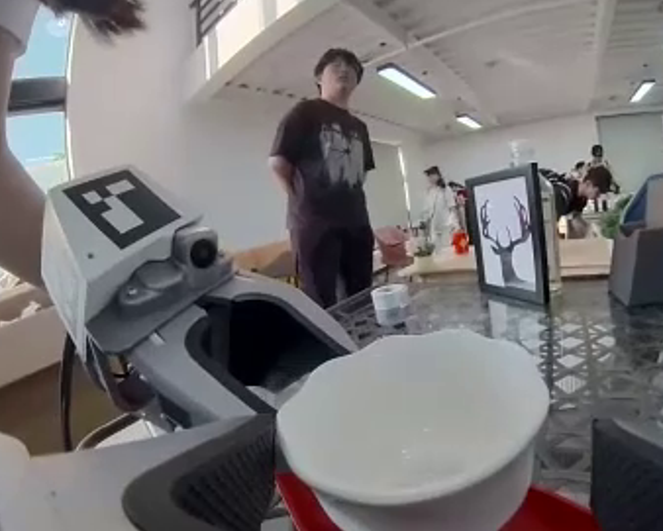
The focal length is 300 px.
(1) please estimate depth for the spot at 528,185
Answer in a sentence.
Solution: Along the camera's viewing axis, the spot at 528,185 is 32.7 centimetres out.
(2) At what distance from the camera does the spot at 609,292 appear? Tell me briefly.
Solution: The spot at 609,292 sits 30.2 centimetres from the camera.
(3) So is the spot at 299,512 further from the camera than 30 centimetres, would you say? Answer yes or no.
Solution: no
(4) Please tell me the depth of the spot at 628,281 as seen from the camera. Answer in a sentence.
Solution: The distance between the lens and the spot at 628,281 is 24.4 centimetres.
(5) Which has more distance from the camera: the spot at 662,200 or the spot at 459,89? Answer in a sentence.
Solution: Between the spot at 662,200 and the spot at 459,89, the one that lies farther from the camera is the spot at 459,89.
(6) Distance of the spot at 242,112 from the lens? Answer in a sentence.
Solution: In camera coordinates, the spot at 242,112 has a depth of 349.5 centimetres.
